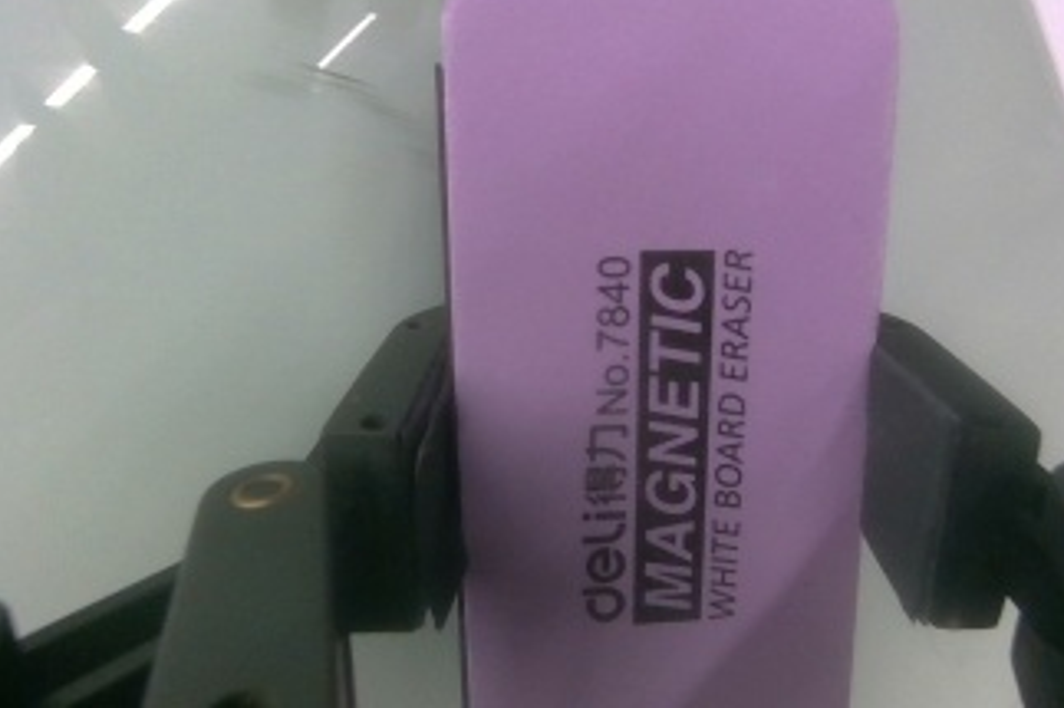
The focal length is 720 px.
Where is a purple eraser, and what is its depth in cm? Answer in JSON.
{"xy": [670, 77], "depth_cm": 8.0}
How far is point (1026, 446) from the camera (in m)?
0.070
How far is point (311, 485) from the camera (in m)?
0.069
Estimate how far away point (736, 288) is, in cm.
8.3
